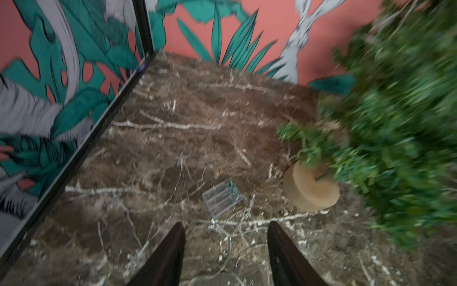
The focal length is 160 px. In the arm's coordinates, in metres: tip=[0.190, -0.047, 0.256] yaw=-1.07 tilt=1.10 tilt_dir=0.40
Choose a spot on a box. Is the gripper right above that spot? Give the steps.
Box: pixel (223, 198)
Going straight down, the gripper lands at: (198, 251)
Gap right in the image: about 0.045 m
Gap up in the image: about 0.091 m
Image right, in the arm's axes = (cos(yaw), sin(yaw)) = (cos(-1.07), sin(-1.07)) = (0.480, -0.877)
Image up, in the arm's axes = (-sin(yaw), cos(yaw)) = (0.877, 0.480)
Move = gap right * image right + gap up * image up = 0.045 * (0.480, -0.877) + 0.091 * (0.877, 0.480) = (0.101, 0.004) m
Target = tip + move = (0.190, -0.047) + (0.101, 0.004) = (0.291, -0.043) m
Length of the move = sqrt(0.101^2 + 0.004^2) = 0.101 m
Lined up (within 0.02 m)? 0.101 >= 0.02, so no
